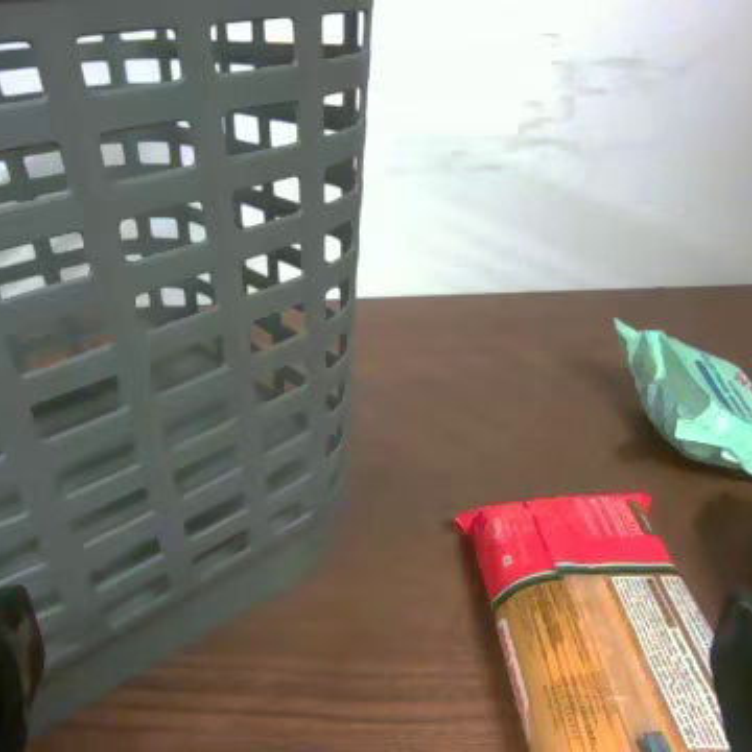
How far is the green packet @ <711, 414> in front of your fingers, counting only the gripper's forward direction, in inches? 9.8 in
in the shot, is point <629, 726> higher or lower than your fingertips lower
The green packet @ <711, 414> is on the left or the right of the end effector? right
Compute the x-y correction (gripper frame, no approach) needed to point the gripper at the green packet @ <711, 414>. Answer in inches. right by 7.0 in; down by 3.9 in
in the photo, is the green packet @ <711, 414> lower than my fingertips no
